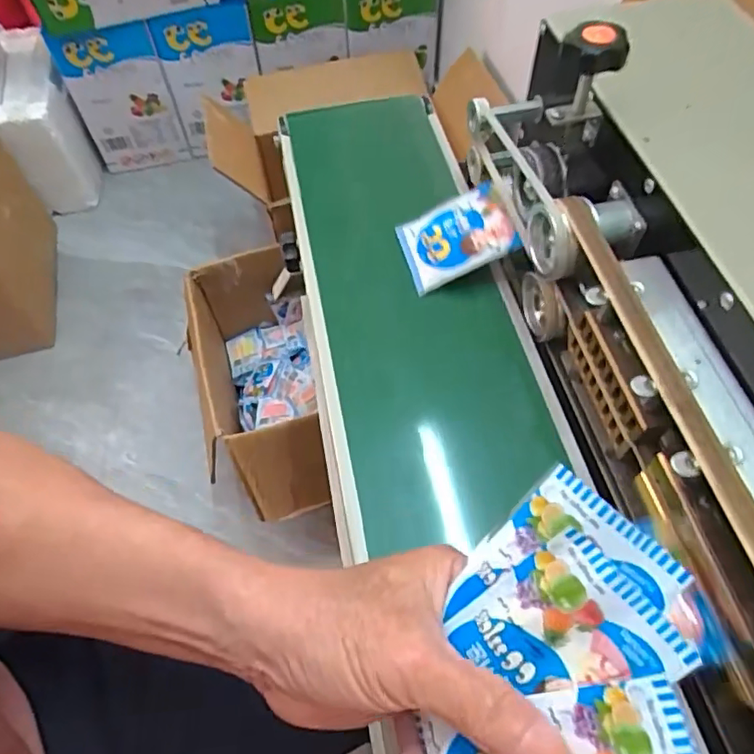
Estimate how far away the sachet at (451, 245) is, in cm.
43.1
